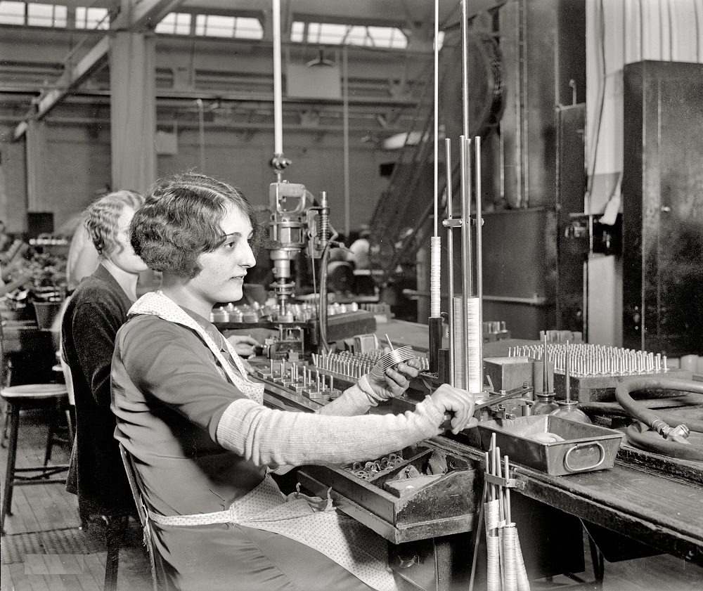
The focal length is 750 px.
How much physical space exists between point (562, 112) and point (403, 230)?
2.09 metres

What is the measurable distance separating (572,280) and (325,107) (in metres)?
10.3

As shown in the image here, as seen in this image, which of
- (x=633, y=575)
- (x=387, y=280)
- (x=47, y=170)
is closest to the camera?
(x=633, y=575)

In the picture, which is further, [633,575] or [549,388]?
[633,575]

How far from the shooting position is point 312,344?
3.00 metres

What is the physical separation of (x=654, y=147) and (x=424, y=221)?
2.68 metres

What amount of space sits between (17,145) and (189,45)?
5.15m

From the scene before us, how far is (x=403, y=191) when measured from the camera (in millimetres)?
6191

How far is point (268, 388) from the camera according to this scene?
96.7 inches

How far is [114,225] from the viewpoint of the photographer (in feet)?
8.48

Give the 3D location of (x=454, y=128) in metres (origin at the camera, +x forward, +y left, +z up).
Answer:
(5.23, -0.72, 1.16)

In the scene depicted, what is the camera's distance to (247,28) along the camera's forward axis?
36.1 feet

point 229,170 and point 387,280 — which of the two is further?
point 229,170

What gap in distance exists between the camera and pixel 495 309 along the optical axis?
185 inches

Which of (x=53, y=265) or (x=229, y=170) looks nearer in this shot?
(x=53, y=265)

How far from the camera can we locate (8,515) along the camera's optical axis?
3732mm

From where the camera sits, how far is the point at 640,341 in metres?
3.38

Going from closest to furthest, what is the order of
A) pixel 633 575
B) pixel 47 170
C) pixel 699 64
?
1. pixel 633 575
2. pixel 699 64
3. pixel 47 170

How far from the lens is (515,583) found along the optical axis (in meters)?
1.40

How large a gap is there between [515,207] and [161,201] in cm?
324

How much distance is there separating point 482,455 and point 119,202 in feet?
5.38

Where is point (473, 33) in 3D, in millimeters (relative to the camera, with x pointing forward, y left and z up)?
(4809, -783, 1683)

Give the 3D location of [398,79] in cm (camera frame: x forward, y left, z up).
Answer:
(1241, -79, 359)
